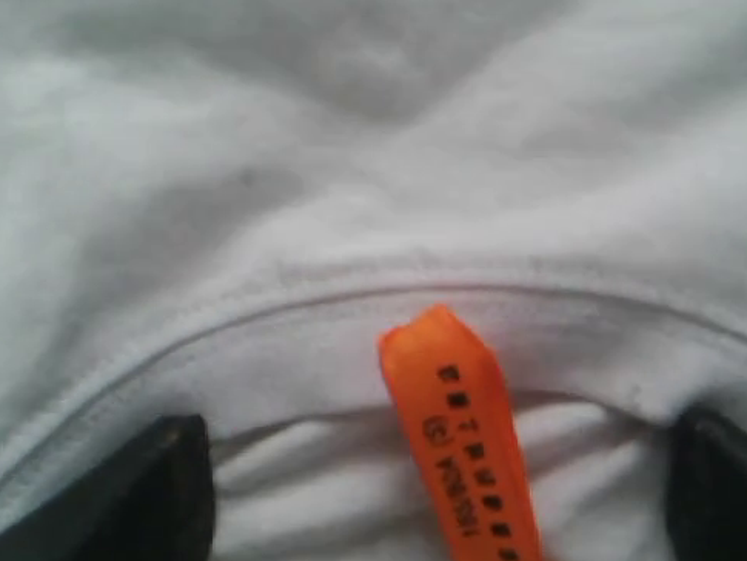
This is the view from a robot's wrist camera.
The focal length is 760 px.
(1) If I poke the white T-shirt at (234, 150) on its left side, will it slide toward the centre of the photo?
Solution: yes
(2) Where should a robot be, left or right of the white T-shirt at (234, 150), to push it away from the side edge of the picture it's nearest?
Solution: left
